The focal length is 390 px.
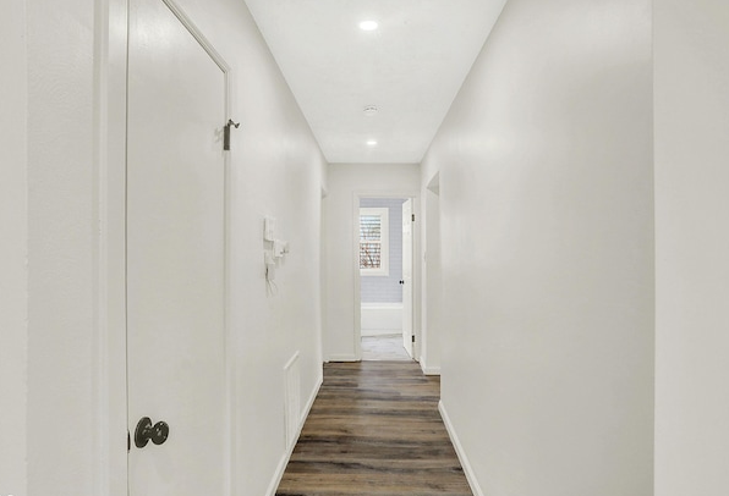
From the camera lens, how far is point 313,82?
2564mm

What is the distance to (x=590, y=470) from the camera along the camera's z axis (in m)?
1.01

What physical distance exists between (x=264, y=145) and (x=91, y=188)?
1.31 meters

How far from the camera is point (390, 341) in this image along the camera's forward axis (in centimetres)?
608

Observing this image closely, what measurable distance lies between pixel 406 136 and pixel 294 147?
53.2 inches

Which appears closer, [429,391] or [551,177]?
[551,177]

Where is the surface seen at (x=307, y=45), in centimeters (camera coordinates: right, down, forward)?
(-31, -109, 211)

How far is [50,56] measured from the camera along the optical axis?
665 millimetres

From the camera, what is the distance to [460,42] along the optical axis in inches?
80.9

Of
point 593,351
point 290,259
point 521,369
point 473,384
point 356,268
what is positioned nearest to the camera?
point 593,351

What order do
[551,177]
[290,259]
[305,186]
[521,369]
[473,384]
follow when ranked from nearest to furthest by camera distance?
1. [551,177]
2. [521,369]
3. [473,384]
4. [290,259]
5. [305,186]

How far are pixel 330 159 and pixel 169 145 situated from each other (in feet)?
12.0

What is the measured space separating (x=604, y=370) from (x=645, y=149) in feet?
1.74

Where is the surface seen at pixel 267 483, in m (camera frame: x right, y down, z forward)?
(-0.50, 1.22, 2.00)

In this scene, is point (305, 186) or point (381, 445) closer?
point (381, 445)

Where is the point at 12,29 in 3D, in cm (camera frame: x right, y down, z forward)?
(-54, -34, 61)

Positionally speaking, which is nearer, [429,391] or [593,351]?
[593,351]

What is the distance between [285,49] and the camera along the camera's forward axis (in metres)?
2.15

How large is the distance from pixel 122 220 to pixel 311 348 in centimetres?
281

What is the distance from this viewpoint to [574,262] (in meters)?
1.09

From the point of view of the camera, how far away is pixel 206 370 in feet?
4.28

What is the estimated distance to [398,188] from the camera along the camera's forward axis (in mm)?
4827

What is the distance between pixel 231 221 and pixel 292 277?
49.3 inches
